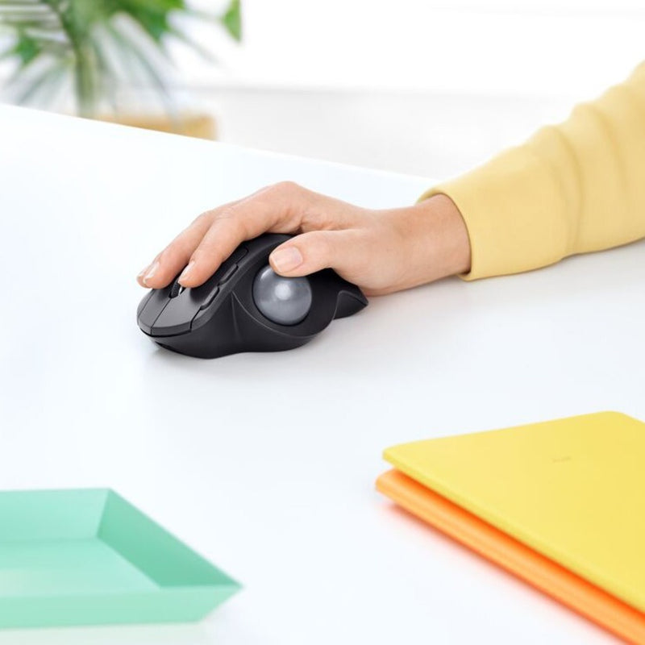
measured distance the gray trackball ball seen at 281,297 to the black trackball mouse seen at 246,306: 0.020 m
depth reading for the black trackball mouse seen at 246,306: 0.871 m
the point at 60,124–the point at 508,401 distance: 0.572 m
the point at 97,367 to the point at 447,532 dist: 0.234 m
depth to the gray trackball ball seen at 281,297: 0.880 m
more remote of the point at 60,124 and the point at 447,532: the point at 60,124
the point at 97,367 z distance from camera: 0.859 m
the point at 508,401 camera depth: 0.824 m
